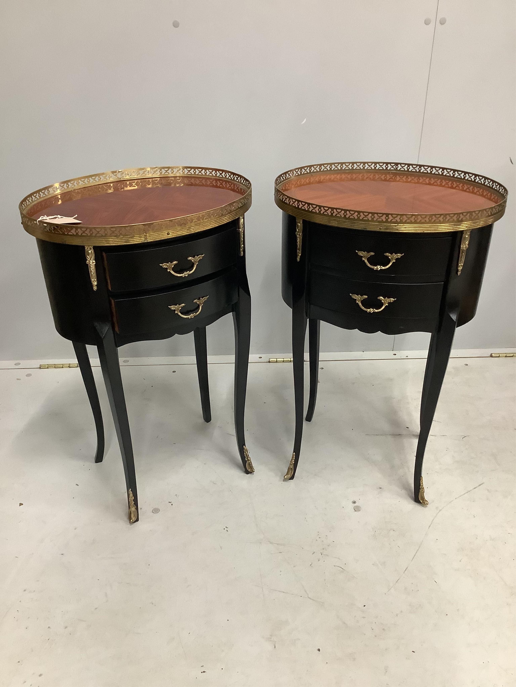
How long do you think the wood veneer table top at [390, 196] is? About 0.49 metres
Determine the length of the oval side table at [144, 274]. About 0.71 metres
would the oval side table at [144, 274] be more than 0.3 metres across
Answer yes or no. Yes
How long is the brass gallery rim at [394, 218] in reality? About 0.47 metres
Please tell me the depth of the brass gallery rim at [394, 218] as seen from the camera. About 1.31 metres
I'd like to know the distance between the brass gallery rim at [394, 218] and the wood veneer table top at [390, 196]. About 0.22 metres
